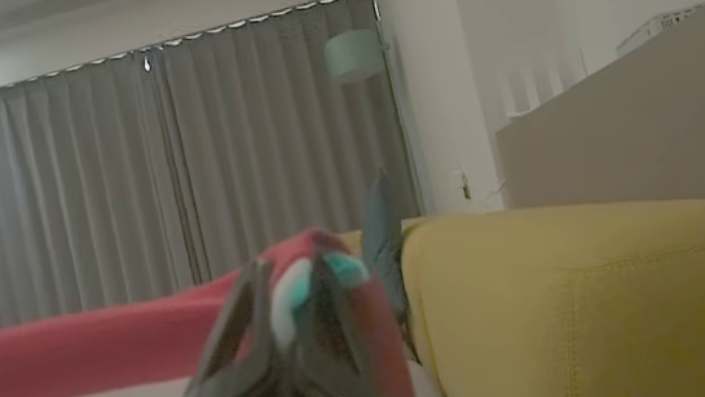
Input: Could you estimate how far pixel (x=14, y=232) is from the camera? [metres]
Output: I'd say 3.84 m.
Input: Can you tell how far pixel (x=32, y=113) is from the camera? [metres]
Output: Pixel (x=32, y=113) sits about 3.90 m away.
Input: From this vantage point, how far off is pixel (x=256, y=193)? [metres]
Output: About 3.88 m from the camera.
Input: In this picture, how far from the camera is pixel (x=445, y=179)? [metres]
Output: 2.84 m from the camera.
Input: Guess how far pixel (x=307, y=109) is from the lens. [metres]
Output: The camera is 3.92 m from pixel (x=307, y=109).
